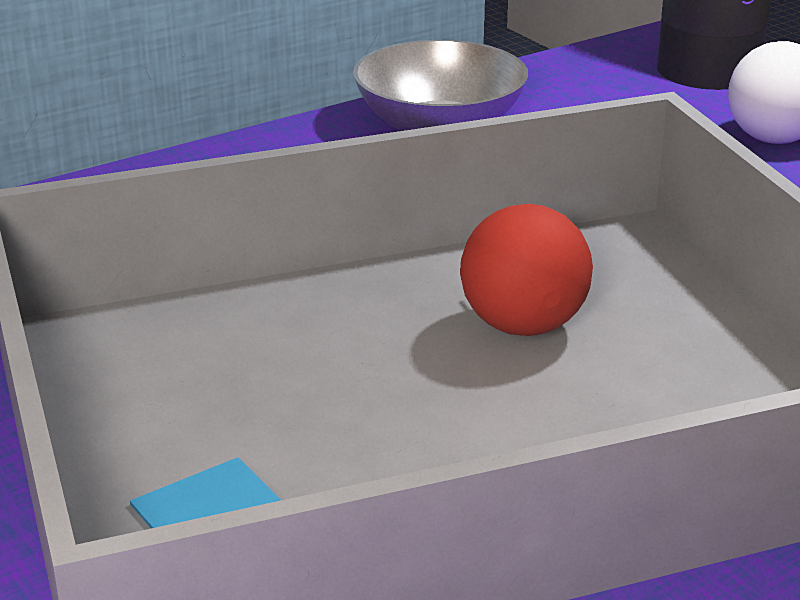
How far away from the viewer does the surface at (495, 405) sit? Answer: 27.8 in.
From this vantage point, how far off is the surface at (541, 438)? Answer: 26.8 in.
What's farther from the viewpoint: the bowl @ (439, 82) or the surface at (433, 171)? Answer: The bowl @ (439, 82).
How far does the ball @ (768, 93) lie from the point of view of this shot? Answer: 36.6 in.
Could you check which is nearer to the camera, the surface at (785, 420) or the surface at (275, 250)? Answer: The surface at (785, 420).
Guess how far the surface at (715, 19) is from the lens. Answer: 40.3 in.
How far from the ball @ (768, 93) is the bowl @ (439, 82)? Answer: 9.0 in.
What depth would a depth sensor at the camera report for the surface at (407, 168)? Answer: 31.8 in.
